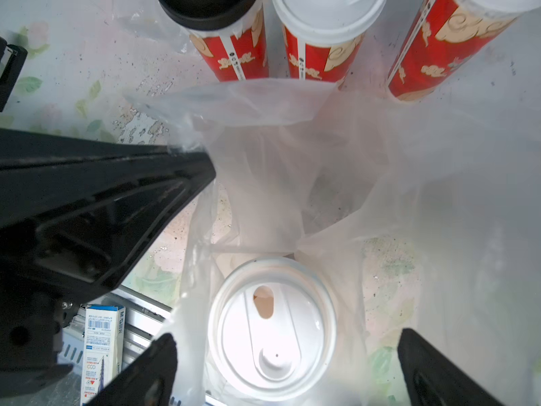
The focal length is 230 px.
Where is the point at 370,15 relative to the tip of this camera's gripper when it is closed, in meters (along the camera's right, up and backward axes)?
(0.068, 0.181, -0.074)

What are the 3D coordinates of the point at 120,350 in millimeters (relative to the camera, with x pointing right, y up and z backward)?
(-215, -198, -334)

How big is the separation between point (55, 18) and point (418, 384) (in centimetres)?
62.2

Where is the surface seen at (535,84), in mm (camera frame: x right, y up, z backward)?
(375, 157, -307)

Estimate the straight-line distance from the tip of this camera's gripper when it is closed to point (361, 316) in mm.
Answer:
269

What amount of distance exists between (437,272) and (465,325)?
0.077 m

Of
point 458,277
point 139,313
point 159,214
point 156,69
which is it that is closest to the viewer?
point 159,214

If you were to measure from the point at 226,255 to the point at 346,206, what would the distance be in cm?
18.8

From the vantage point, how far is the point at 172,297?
345 mm

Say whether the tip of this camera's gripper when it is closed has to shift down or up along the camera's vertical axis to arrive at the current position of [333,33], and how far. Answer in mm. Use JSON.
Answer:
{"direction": "up", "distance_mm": 170}

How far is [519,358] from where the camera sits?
0.931ft

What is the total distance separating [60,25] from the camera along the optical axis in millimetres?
401

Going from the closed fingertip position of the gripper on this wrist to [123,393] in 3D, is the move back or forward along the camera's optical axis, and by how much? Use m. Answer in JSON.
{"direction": "back", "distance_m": 0.028}

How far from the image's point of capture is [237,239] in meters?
0.337

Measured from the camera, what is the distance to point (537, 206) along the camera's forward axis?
0.295m

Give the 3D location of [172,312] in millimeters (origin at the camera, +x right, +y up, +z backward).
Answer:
(-145, -153, -343)

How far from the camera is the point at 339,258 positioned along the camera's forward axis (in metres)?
0.322

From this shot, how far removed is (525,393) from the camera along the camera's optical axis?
28.0 centimetres

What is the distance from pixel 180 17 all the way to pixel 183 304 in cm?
32.2

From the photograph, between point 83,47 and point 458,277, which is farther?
point 83,47

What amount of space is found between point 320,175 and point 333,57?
0.515 feet

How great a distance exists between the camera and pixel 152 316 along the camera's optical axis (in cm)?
34.6

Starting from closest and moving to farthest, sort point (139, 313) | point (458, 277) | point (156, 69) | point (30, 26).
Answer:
1. point (458, 277)
2. point (139, 313)
3. point (156, 69)
4. point (30, 26)

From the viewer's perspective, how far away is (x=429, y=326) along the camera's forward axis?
300 mm

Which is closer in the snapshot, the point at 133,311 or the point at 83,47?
the point at 133,311

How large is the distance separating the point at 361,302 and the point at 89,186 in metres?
0.331

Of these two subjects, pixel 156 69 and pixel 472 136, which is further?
pixel 156 69
